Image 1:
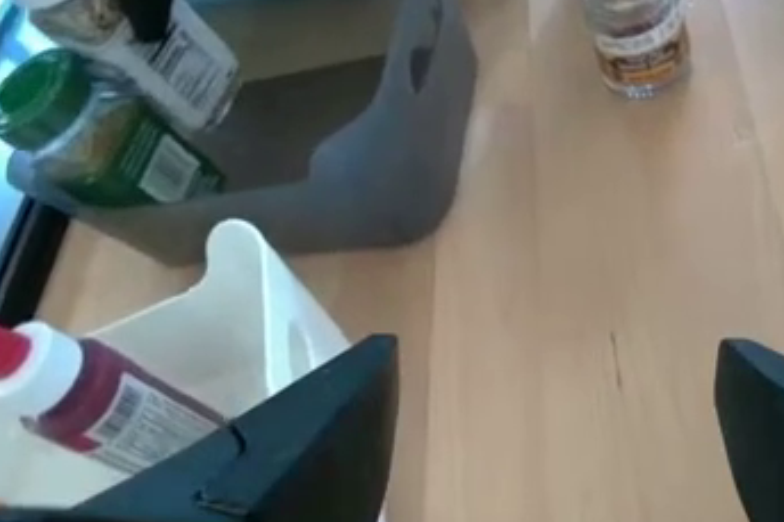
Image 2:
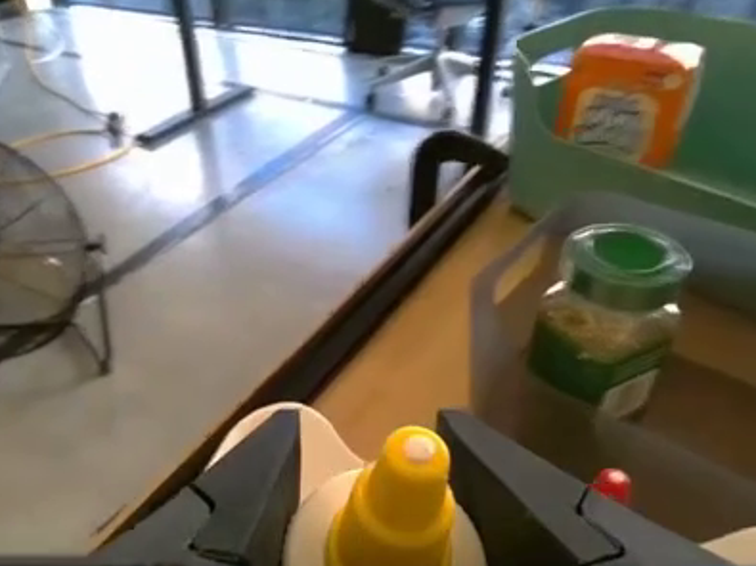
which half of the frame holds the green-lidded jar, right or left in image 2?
right
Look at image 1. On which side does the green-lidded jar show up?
left
